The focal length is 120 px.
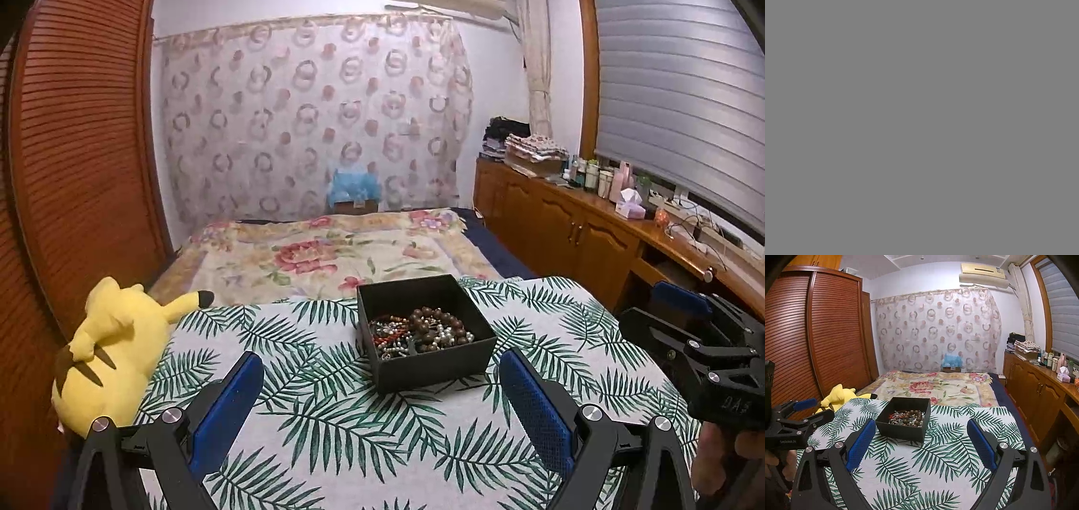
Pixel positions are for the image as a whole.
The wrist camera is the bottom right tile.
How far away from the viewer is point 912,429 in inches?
10.74

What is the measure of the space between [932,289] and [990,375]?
173.2 centimetres

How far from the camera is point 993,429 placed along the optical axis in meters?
0.288

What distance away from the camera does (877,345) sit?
2.282m

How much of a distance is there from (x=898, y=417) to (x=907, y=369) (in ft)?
6.752

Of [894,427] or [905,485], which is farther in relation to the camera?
[894,427]

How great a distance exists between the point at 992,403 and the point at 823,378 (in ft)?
4.719

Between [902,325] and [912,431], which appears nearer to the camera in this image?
[912,431]

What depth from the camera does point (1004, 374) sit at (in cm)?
180.4

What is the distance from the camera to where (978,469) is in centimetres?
19.3

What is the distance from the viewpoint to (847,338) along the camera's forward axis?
1032 millimetres

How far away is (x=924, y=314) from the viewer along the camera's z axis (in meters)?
1.841

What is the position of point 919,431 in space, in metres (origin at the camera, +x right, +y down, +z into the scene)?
(-0.003, 0.104, 0.270)

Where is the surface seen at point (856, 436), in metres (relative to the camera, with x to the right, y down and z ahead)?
(-0.052, 0.040, 0.082)

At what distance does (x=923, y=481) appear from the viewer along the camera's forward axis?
0.628 ft

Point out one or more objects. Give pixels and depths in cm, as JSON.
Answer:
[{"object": "box", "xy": [902, 431], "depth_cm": 28.4}]

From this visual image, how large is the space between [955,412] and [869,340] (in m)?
2.252
